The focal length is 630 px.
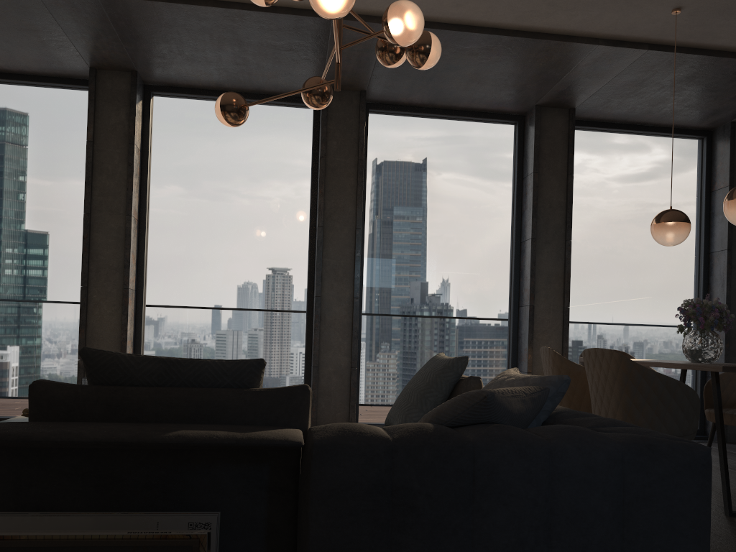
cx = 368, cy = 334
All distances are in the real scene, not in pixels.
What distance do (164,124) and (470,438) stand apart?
16.0ft

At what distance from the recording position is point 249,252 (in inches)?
223

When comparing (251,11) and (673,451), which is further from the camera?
(251,11)

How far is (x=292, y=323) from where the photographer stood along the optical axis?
5697mm

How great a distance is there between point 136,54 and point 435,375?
3.73 m

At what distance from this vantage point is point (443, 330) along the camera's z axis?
5.88 meters

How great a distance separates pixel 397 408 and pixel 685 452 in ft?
5.22

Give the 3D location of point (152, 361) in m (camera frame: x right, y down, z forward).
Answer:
(-0.62, 0.08, 1.83)

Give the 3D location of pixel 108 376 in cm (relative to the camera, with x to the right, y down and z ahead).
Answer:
(-74, 12, 181)

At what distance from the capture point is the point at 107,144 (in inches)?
207

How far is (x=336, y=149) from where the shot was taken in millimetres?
5494

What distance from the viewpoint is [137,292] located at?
5491 mm

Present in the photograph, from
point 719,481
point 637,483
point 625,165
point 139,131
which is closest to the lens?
point 637,483

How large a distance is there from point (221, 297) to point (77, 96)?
2110 millimetres

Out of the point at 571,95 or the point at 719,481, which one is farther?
the point at 571,95

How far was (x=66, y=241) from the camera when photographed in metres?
5.46

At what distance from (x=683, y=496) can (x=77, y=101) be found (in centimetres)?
562

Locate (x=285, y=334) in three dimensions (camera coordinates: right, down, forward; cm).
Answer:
(-74, 0, 569)

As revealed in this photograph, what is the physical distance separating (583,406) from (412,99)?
130 inches

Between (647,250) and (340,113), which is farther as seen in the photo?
(647,250)

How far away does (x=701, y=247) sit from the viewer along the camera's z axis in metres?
6.21

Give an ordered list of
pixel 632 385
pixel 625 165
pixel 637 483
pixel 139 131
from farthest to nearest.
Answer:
pixel 625 165
pixel 139 131
pixel 632 385
pixel 637 483

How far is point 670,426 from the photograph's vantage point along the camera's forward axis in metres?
3.13
